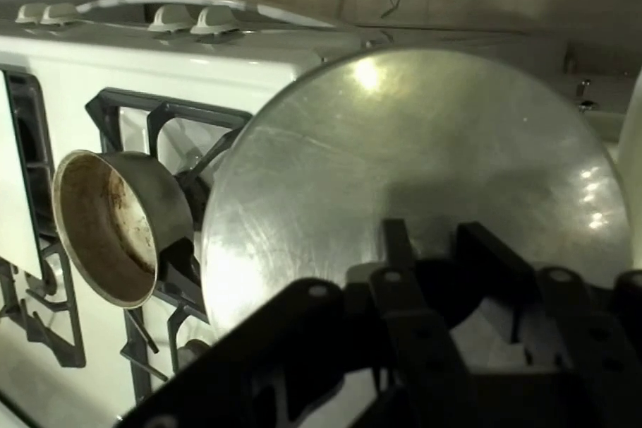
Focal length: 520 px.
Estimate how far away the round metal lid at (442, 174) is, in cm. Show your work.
True size ≈ 13.3 cm
Edges: (209, 203), (606, 154)
Apparent size = sqrt((606 - 209)^2 + (203 - 154)^2) = 400 px
Distance from the camera = focal length * true size / apparent size = 520 * 13.3 / 400 = 17.3 cm
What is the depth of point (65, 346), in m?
0.829
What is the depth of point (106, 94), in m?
0.586
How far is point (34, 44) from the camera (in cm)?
65.4
